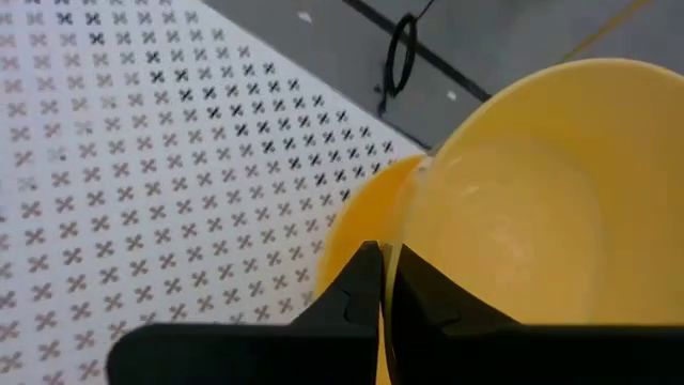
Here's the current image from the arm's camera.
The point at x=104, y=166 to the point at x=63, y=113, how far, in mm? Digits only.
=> 30
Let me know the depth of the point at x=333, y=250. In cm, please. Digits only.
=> 17.3
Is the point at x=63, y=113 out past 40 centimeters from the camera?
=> No
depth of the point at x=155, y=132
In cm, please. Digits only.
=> 16.6
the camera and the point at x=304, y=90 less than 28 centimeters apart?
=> Yes
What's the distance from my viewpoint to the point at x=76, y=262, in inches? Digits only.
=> 5.6
